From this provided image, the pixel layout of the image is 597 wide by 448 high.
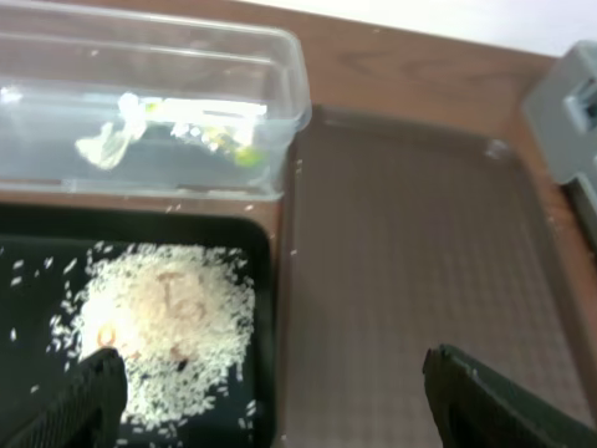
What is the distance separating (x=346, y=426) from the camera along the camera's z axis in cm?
31.2

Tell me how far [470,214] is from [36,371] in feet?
1.439

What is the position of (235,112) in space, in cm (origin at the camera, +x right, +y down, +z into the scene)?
(-7.2, -12.6, 45.6)

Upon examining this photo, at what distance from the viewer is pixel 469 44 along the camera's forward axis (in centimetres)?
66.3

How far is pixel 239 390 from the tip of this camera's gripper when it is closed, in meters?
0.236

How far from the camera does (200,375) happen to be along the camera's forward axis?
305 millimetres

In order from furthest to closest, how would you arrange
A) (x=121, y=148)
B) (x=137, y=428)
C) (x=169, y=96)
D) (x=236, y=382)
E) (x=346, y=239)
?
1. (x=169, y=96)
2. (x=346, y=239)
3. (x=121, y=148)
4. (x=236, y=382)
5. (x=137, y=428)

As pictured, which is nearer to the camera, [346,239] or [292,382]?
[292,382]

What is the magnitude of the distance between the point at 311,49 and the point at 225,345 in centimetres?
42.5

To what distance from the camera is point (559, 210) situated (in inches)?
19.59

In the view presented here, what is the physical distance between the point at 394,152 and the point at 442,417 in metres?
0.426

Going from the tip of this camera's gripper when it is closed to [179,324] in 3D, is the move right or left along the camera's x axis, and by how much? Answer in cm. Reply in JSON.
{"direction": "left", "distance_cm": 8.8}

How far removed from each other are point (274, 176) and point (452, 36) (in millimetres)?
449

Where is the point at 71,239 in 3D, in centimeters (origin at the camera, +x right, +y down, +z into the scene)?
(-19.6, 1.3, 33.6)

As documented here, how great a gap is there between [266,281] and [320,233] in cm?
8.3

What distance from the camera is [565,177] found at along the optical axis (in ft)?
1.676

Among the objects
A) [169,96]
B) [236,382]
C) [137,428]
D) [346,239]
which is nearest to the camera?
[137,428]

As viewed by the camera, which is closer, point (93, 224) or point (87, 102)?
point (93, 224)

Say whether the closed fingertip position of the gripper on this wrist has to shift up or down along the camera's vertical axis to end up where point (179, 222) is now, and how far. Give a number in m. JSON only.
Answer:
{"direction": "up", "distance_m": 0.036}

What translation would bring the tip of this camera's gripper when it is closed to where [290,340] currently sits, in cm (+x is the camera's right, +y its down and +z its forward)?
(0.0, 6.3, 24.2)

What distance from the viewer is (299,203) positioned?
0.414m

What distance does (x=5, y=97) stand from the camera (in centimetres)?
40.1

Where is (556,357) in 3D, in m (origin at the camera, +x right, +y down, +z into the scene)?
(0.239, 0.124, 0.388)

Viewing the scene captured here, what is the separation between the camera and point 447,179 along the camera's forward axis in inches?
19.02

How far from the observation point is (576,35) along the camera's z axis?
2.217 ft

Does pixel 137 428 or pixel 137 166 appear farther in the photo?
pixel 137 166

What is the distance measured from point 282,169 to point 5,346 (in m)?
0.274
